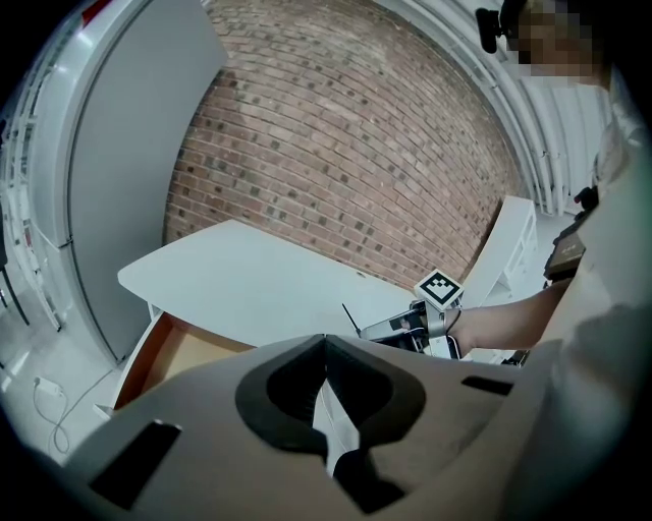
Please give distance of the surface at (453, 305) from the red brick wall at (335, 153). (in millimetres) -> 752 mm.
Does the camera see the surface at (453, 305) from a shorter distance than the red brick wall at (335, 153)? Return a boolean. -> True
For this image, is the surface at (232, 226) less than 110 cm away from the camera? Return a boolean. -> True
